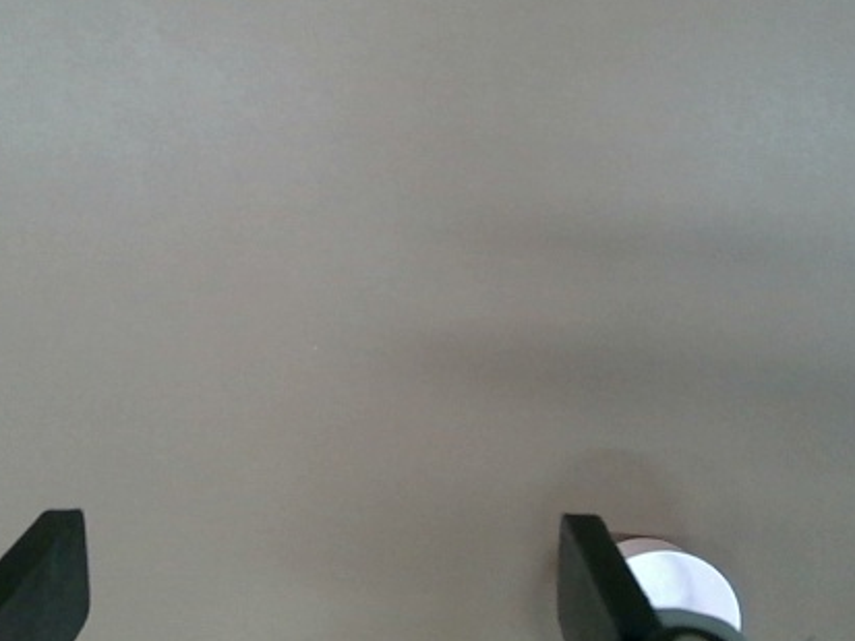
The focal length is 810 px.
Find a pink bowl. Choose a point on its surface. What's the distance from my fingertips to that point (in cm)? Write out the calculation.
Where the fingertips would meet: at (322, 562), depth ≈ 16.4 cm
Pink bowl: at (682, 586), depth ≈ 57.7 cm
Ahead = object depth - fingertip depth = 57.7 - 16.4 = 41.3 cm
Right of the fingertips ≈ 23.4 cm
Down from the fingertips ≈ 17.5 cm
Total distance = √(ahead² + right² + down²) = √(41.3² + 23.4² + 17.5²) = 50.6 cm
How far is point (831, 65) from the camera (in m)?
0.575
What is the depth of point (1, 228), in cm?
58.7
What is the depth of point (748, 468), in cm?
61.1
